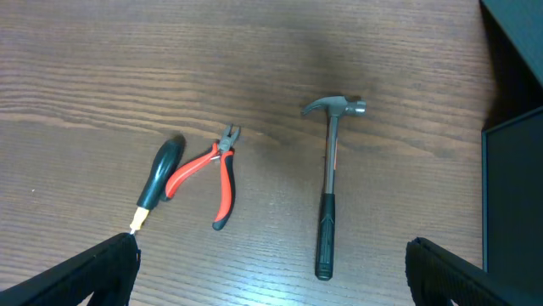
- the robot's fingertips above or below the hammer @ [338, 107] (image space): below
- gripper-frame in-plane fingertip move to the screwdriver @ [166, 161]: left: 11 cm, down: 6 cm
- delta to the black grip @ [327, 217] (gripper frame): right: 5 cm, down: 10 cm, forward: 14 cm
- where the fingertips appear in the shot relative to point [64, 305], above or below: above
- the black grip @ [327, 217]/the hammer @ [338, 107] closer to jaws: the black grip
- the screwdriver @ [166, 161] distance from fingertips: 22 cm
